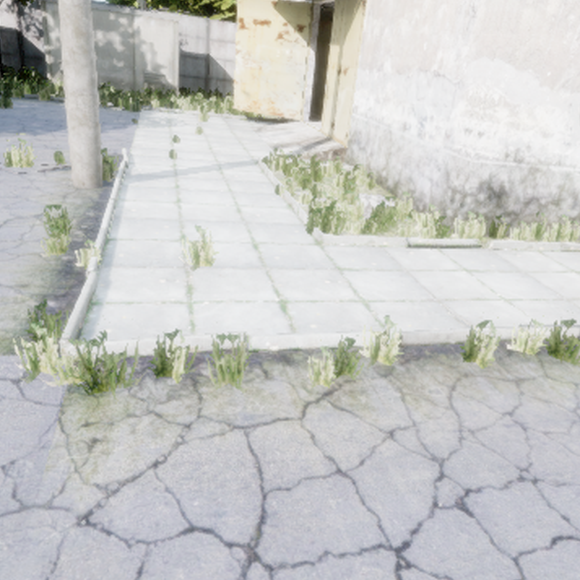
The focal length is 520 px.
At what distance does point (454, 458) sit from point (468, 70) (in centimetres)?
731

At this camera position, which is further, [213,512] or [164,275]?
[164,275]

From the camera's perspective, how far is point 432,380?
4684 mm

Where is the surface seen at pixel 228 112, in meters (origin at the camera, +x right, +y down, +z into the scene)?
(-2.40, -7.14, 21.64)

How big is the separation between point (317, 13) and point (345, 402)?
57.8ft

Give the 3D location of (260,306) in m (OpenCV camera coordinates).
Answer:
(-0.30, 0.19, 5.81)

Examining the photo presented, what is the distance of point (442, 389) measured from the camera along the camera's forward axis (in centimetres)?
457

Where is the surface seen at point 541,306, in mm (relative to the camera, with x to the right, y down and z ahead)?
(3325, 222, 6565)

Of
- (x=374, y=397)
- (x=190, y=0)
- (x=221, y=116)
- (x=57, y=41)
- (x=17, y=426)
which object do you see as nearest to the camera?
(x=17, y=426)

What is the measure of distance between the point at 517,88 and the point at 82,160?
7399mm

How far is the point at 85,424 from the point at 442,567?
8.43 feet

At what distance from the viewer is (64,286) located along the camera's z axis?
5.82 metres

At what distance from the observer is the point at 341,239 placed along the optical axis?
8.01 metres

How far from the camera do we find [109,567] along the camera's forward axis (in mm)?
2767

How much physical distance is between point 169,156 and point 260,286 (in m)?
7.44

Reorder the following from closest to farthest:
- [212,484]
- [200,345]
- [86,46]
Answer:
[212,484]
[200,345]
[86,46]

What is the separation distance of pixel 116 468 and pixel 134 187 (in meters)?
7.36

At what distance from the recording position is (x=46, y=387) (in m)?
4.16

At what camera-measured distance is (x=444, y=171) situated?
9.51 meters

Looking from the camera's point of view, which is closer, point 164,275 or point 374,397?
point 374,397

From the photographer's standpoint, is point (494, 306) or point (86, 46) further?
point (86, 46)

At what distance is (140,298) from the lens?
5728 millimetres

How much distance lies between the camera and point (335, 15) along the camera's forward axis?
51.6ft
